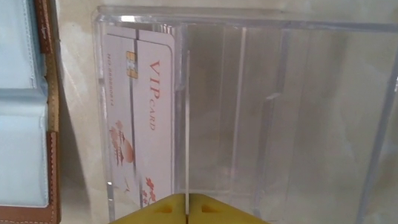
the card holder seen at column 50, row 164 sideways correction: left: 7.7 cm
depth at the card holder seen at column 50, row 164: 16.3 cm
